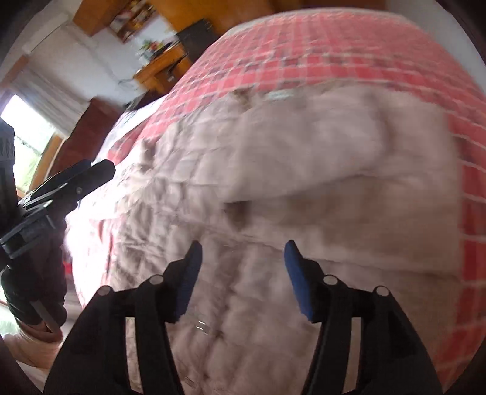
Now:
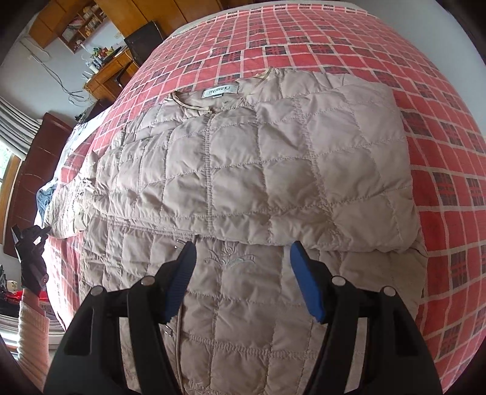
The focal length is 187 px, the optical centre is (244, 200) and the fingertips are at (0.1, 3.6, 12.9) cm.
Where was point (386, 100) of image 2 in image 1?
[440, 123]
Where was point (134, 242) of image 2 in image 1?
[183, 235]
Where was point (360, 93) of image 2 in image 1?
[419, 114]
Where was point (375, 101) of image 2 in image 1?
[432, 125]
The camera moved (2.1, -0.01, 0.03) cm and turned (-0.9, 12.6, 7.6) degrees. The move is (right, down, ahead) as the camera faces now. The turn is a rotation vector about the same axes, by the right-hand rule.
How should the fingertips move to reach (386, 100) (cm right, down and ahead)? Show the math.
In image 1: (440, 123)
Lens distortion: too large to triangulate
Estimated depth ~ 13.9 cm
Right of the camera ~ 15.9 cm
Down from the camera ~ -11.3 cm
From the fingertips = (right, down, depth) - fingertips = (15.9, -11.3, 13.9) - (0.1, 3.6, 12.9) = (15.8, -14.9, 1.0) cm
Between the fingers? no
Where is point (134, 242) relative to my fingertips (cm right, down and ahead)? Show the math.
In image 1: (183, 235)
Lens distortion: too large to triangulate
Estimated depth ~ 20.0 cm
Right of the camera ~ -13.8 cm
Down from the camera ~ 5.2 cm
From the fingertips = (right, down, depth) - fingertips = (-13.8, 5.2, 20.0) - (0.1, 3.6, 12.9) = (-13.9, 1.6, 7.1) cm
Between the fingers? no
